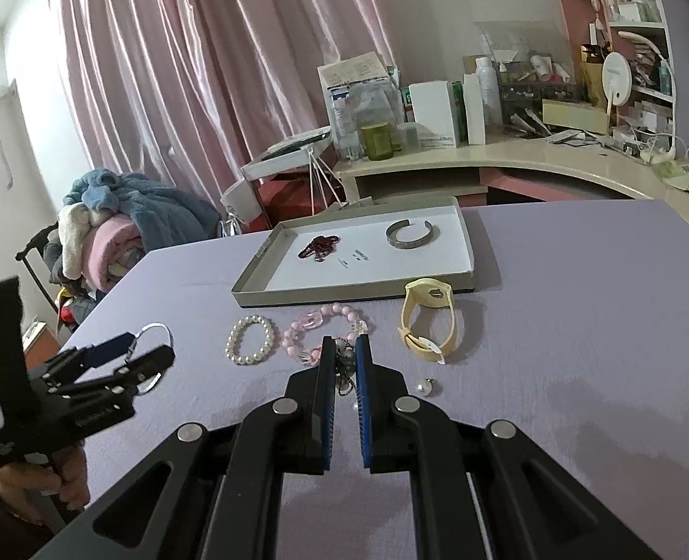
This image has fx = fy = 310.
Seen from the camera, the point at column 442, row 134 lies at a depth of 0.73 meters.
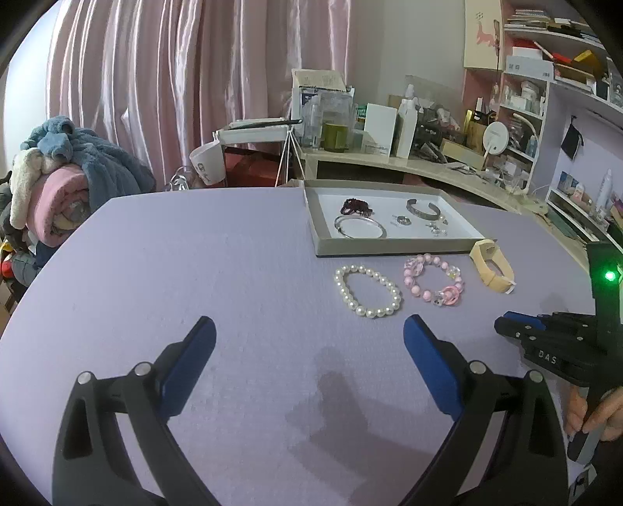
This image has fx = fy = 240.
Seen from the camera, the point at column 245, row 290 lies at a depth of 0.23 meters.
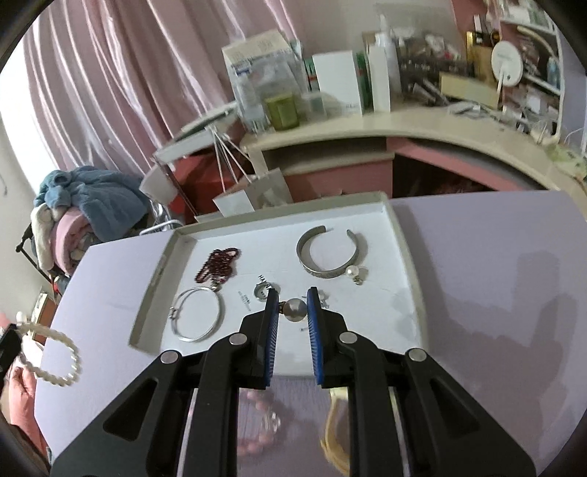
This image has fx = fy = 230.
Seen from the camera, the point at column 270, row 133 lies at a depth of 0.56 meters.
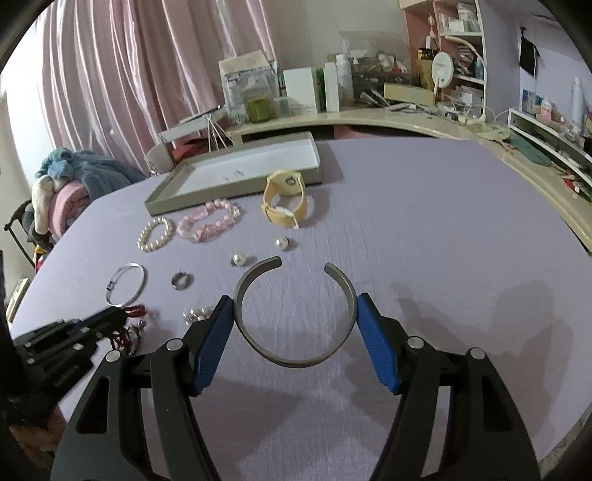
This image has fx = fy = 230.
Seen from the camera, the point at column 137, row 156 lies at a depth of 1.02 meters.
